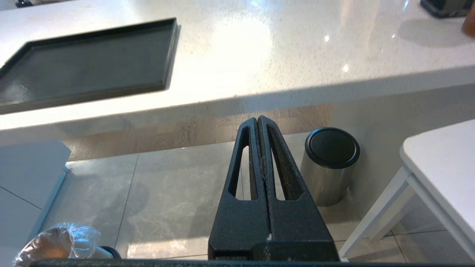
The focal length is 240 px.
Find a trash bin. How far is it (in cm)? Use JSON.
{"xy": [332, 147], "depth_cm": 90.2}
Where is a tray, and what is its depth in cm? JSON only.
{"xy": [108, 63], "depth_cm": 45.3}
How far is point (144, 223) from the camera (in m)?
1.097
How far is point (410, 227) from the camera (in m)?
0.952
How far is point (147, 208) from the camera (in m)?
1.142
